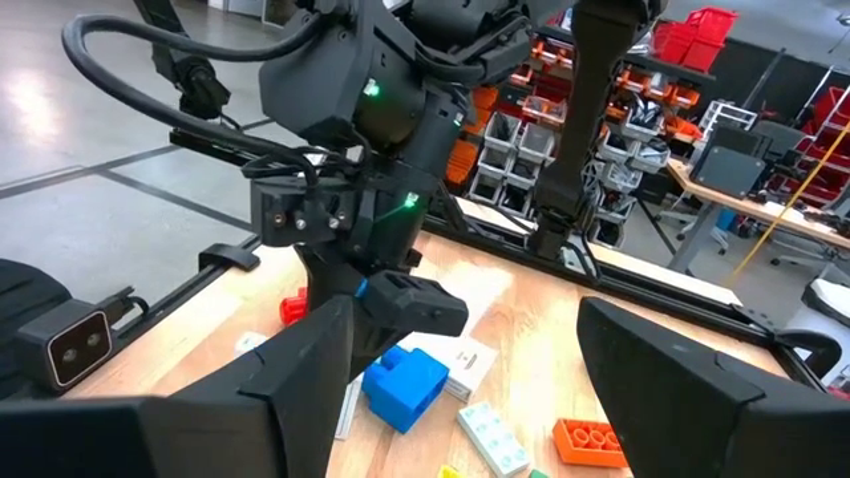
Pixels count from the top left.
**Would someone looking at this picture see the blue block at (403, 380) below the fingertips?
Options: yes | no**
yes

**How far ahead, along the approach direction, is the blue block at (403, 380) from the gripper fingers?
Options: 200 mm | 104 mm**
200 mm

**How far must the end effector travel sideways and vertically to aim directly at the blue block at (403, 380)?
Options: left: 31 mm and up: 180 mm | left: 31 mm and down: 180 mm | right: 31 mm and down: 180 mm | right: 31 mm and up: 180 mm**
left: 31 mm and down: 180 mm

